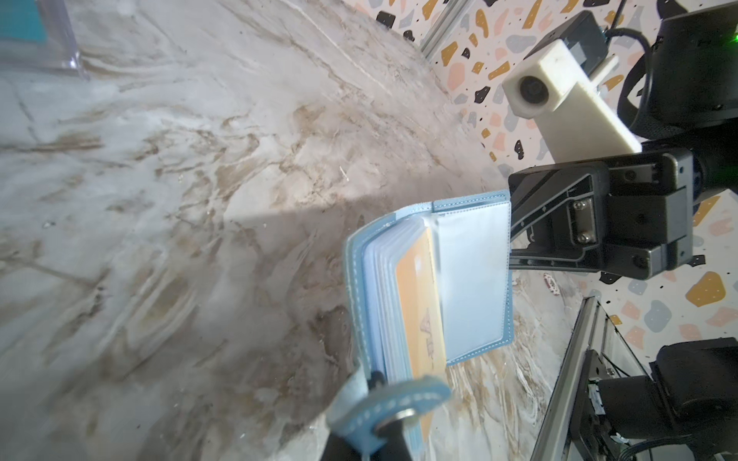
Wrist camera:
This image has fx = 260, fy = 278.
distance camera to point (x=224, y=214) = 18 centimeters
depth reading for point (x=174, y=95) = 20 centimeters
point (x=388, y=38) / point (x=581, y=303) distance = 66 centimeters
